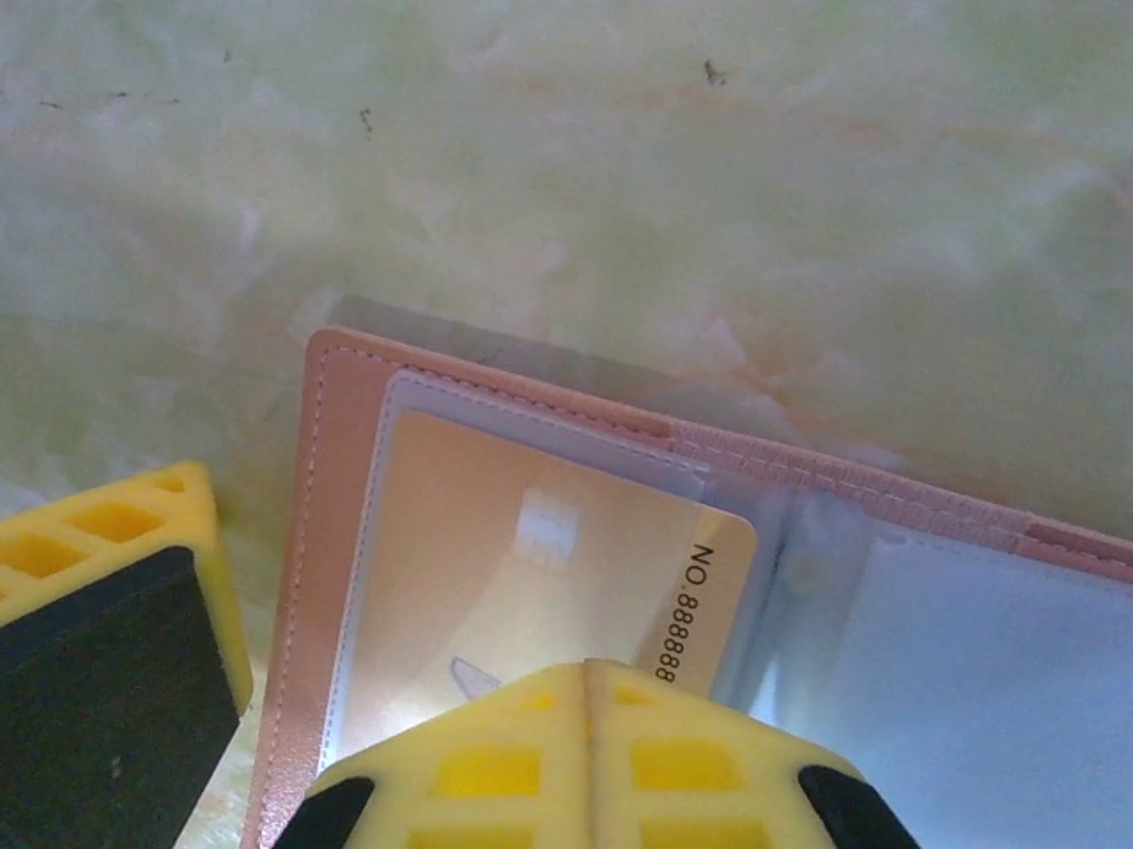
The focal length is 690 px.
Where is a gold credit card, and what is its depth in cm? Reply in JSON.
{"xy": [517, 561], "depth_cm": 10.4}
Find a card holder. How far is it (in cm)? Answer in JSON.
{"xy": [804, 503], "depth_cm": 9.1}
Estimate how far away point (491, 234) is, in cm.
10.3
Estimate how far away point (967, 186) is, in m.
0.084
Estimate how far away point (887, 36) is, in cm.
8.4
